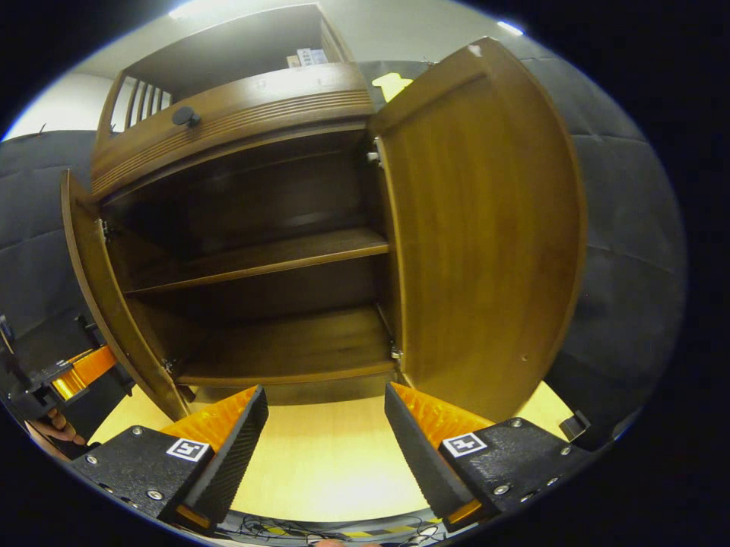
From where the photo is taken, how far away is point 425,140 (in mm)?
199

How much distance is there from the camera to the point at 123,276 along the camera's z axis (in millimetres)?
298

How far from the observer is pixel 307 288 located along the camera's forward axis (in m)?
0.70

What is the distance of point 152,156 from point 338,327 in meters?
0.61

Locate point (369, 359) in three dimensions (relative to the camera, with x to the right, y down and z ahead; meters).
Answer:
(0.014, 0.204, 0.482)

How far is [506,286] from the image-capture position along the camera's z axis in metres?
0.16

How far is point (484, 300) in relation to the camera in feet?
0.62

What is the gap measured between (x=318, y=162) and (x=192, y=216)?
38.4 cm

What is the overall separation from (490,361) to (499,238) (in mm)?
119

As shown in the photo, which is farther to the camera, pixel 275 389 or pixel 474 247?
pixel 275 389

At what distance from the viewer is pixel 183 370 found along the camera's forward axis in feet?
1.40

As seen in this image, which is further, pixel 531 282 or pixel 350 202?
pixel 350 202

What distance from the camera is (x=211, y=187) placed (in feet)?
1.72

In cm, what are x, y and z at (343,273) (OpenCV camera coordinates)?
(-6.3, 0.1, 70.7)

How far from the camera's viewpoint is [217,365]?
462 millimetres

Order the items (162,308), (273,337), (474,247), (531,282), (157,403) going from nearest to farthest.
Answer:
(531,282), (474,247), (157,403), (162,308), (273,337)

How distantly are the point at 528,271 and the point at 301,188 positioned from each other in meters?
0.58
